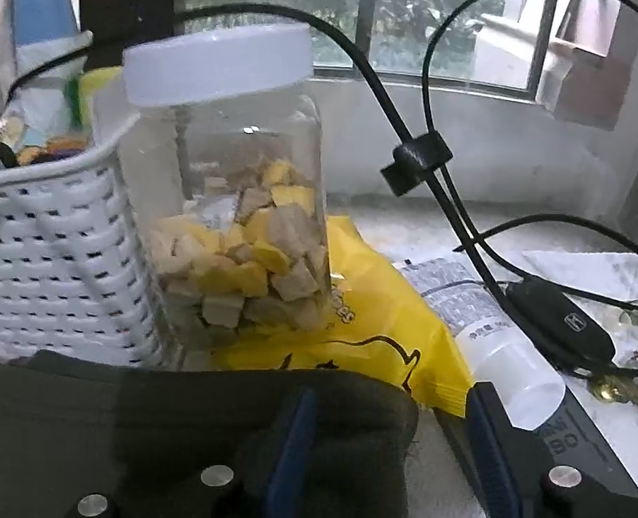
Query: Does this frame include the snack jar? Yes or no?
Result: Yes
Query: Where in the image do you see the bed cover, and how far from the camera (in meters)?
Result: Not in this picture
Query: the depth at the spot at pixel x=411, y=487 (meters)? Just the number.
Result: 0.146
